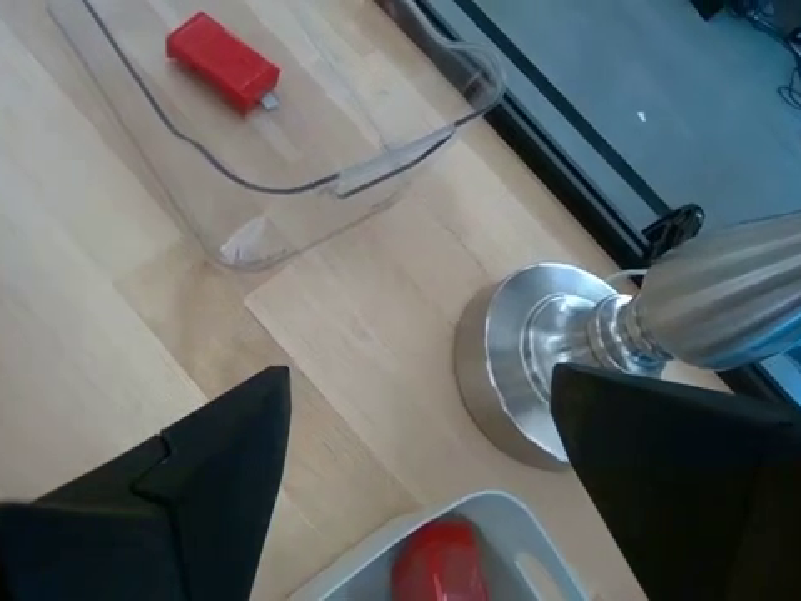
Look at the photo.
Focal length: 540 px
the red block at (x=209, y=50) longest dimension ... 6.5 centimeters.
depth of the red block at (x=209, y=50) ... 33.4 centimeters.
